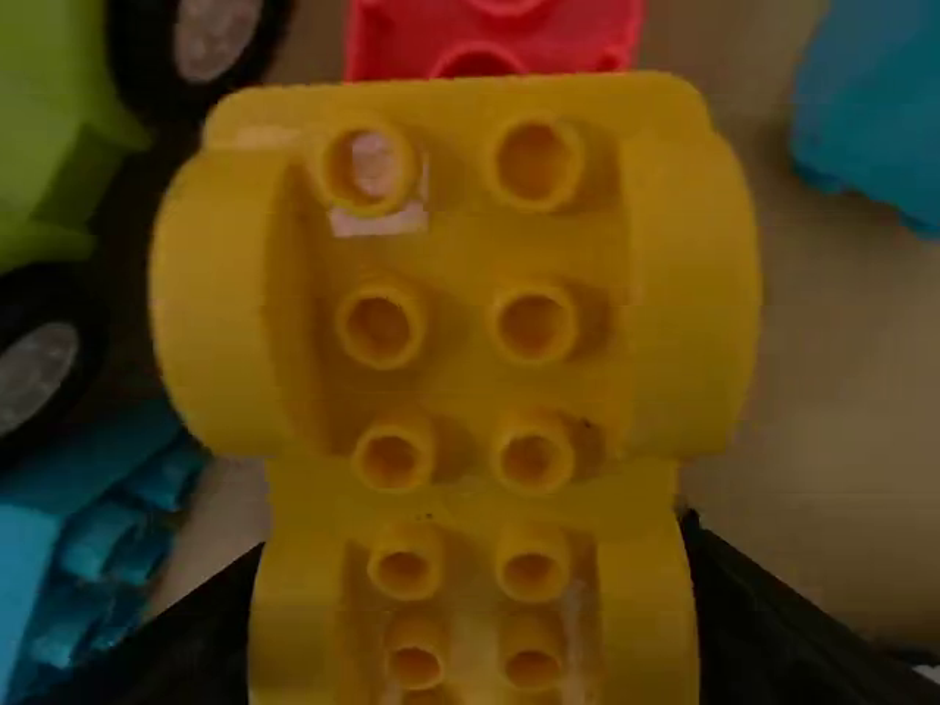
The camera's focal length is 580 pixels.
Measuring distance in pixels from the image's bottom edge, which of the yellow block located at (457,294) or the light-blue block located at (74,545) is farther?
the yellow block
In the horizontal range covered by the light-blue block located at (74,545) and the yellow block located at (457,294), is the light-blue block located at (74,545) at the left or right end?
left
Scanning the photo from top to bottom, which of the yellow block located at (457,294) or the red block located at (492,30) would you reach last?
the yellow block
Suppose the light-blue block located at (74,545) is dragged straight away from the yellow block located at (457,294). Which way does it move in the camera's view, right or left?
left
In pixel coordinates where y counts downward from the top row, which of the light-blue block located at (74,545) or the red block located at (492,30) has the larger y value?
the light-blue block
